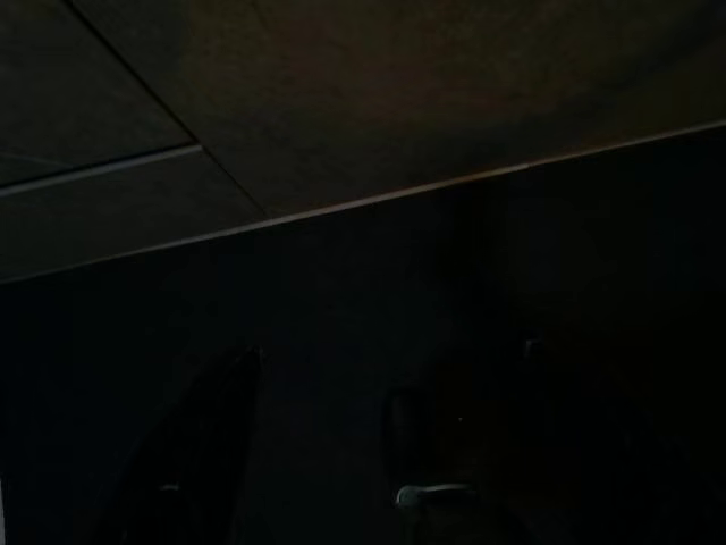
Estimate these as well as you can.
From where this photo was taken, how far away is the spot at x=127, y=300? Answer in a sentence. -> Its depth is about 27.4 inches.
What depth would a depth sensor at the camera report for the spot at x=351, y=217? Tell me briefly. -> Roughly 26.6 inches.
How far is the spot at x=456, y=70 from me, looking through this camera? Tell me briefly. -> About 12.9 inches.
